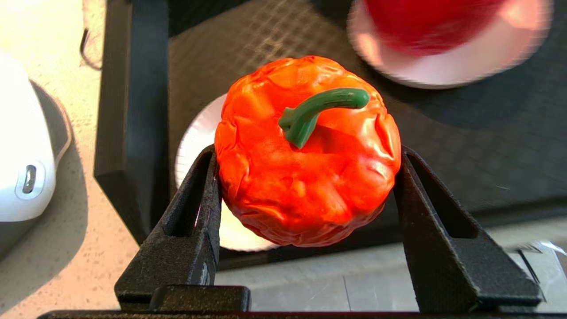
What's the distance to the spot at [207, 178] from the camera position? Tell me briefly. About 99 mm.
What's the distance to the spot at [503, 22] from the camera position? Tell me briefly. About 172 mm.
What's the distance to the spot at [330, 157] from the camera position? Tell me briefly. About 92 mm.
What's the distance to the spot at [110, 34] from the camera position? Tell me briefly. About 231 mm.
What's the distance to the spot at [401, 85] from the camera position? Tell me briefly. About 183 mm.
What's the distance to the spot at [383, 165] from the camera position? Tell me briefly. About 93 mm.
